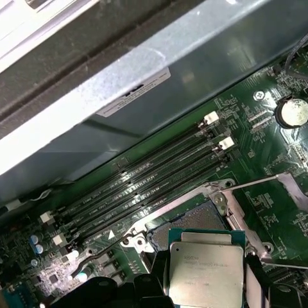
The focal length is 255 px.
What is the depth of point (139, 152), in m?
0.20
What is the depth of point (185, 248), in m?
0.15
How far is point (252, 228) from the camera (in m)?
0.19
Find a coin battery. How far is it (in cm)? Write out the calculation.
Location: (293, 111)
Edges: (288, 101), (298, 126)
Size in the image = √((298 − 288)² + (126 − 101)²) = 27 px
True size ≈ 2.0 cm
Depth = focal length × true size ÷ size in the image = 255 × 2.0 ÷ 27 = 18.9 cm
